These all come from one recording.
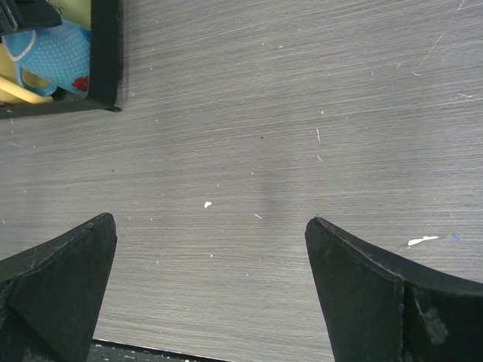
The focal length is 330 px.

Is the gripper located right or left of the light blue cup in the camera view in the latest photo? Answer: right
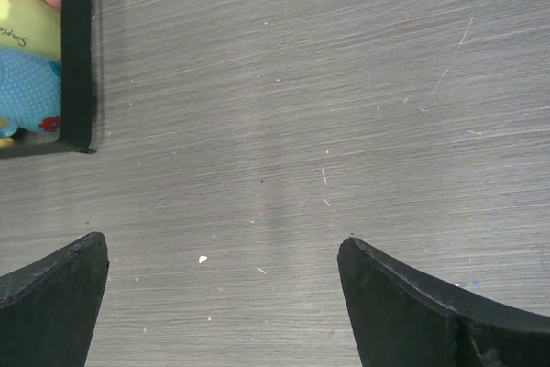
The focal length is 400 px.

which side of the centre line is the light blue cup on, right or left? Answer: left
